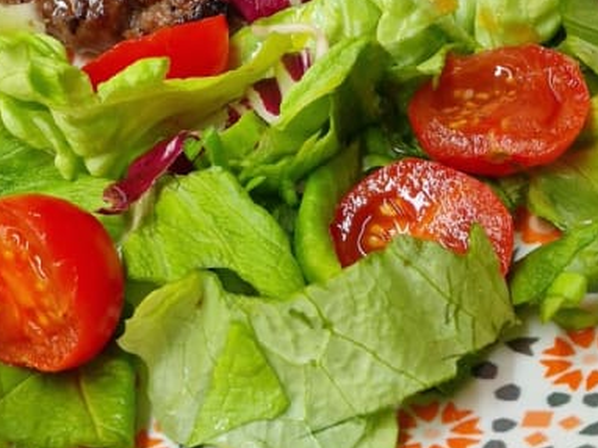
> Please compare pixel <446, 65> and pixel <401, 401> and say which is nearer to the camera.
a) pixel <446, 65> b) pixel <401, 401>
b
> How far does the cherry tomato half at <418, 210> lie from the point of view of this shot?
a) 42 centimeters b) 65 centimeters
a
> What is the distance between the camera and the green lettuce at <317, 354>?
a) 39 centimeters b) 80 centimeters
a
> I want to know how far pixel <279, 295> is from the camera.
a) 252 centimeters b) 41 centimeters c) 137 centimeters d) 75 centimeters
b
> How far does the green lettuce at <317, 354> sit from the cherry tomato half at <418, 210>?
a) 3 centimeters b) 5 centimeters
b
